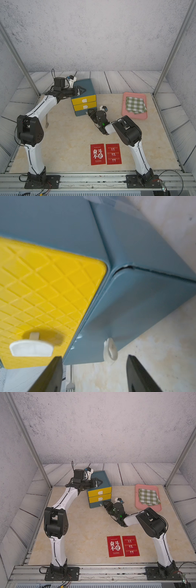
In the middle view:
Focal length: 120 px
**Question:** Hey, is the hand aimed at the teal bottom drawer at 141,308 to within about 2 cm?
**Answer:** no

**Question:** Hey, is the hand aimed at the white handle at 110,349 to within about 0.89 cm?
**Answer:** no

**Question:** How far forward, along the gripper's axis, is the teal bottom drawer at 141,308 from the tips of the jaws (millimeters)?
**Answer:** 19 mm forward.

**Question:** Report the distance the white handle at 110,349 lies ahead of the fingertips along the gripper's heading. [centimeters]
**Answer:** That'd be 2.2 cm.

